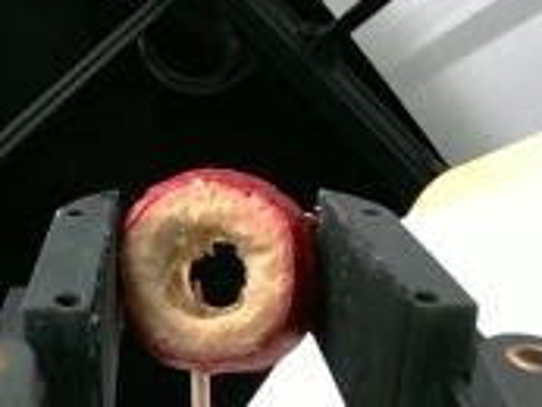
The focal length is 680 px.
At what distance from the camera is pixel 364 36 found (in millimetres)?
1849

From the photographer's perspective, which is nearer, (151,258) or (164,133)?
(151,258)

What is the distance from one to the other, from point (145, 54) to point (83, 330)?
1.468 m

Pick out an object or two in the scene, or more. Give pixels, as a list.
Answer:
- red cored fruit (217, 267)

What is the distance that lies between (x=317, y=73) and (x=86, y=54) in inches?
20.19

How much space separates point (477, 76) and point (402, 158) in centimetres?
30.9

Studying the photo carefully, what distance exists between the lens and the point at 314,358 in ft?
1.715

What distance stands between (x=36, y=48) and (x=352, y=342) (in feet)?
4.607

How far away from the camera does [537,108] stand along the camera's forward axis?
67.46 inches

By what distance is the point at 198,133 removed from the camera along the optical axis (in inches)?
60.20

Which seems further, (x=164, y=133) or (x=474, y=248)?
(x=164, y=133)

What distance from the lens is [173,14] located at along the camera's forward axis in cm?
153.9

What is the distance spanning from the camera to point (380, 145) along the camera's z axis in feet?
5.294

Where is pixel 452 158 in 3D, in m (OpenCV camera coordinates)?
(0.473, -0.121, 1.917)

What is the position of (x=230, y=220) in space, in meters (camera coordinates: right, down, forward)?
(-0.006, 0.003, 0.102)

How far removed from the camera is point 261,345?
0.098m

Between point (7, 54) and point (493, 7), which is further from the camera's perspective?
point (493, 7)

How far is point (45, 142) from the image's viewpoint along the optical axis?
1332 millimetres
